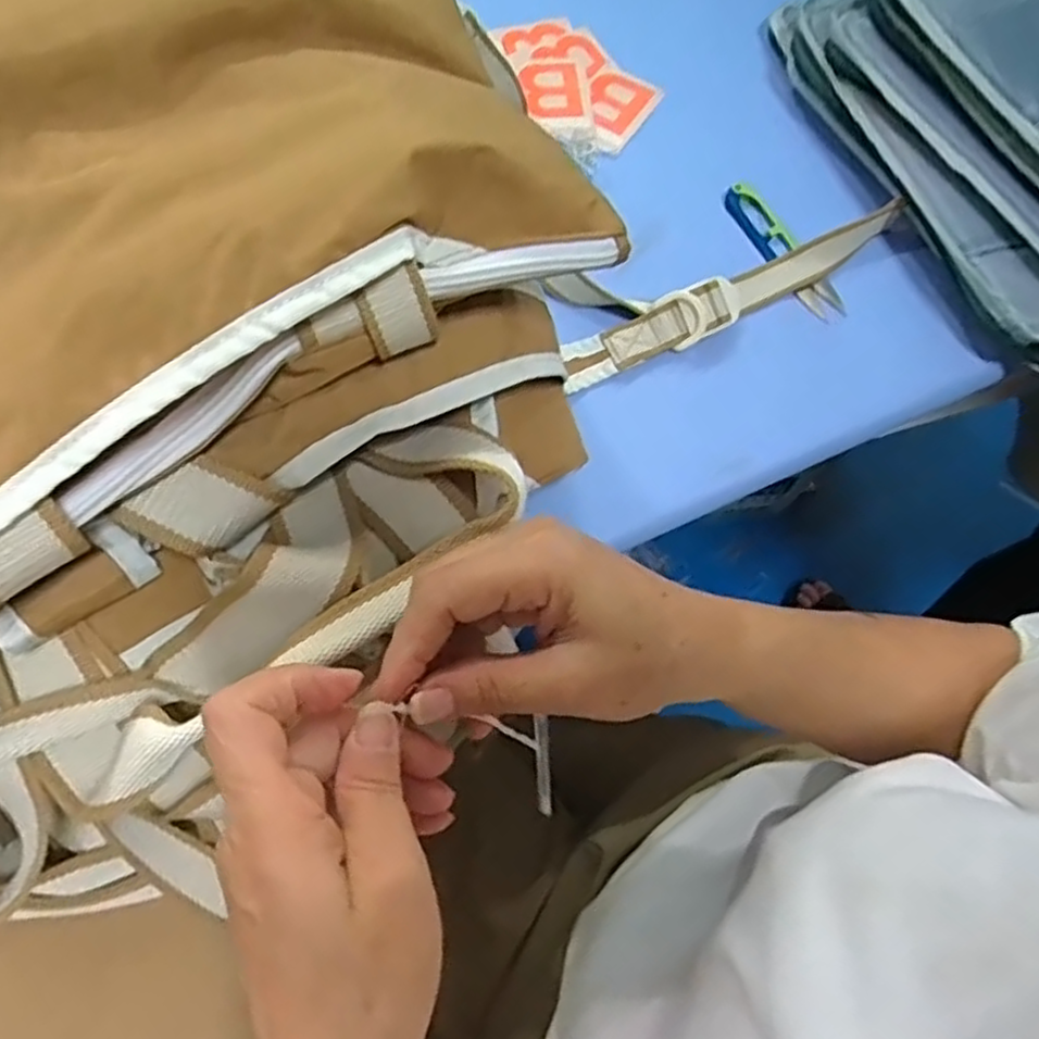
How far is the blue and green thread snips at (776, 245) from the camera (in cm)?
54.2
